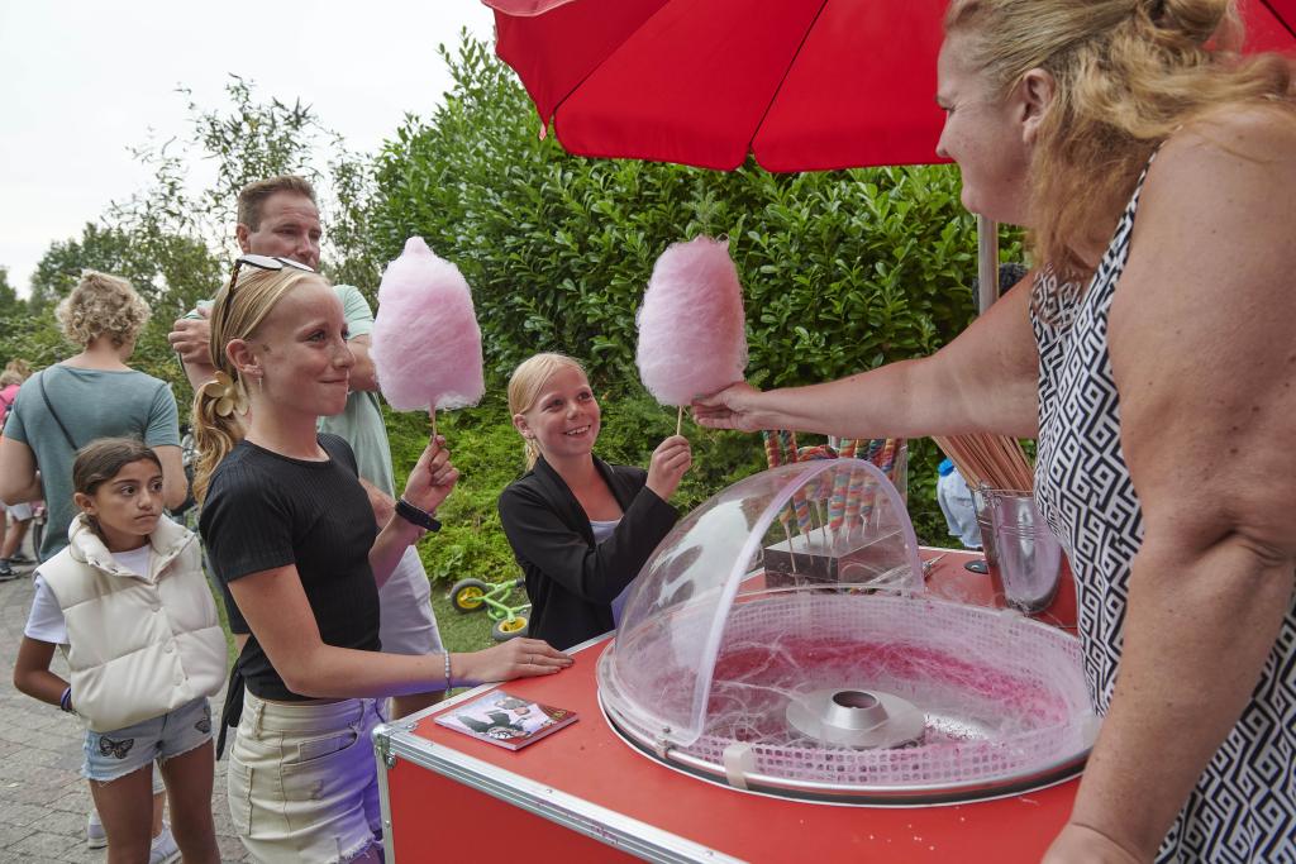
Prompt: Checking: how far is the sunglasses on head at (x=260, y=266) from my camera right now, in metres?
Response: 1.758 m

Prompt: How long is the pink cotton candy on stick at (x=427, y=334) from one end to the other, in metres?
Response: 0.306 m

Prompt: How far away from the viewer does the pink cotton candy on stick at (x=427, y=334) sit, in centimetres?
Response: 186.3 cm

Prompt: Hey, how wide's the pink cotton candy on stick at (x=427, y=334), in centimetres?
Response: 18.5 cm

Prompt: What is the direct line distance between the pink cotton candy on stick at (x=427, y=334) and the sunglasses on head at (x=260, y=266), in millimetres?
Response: 292 mm

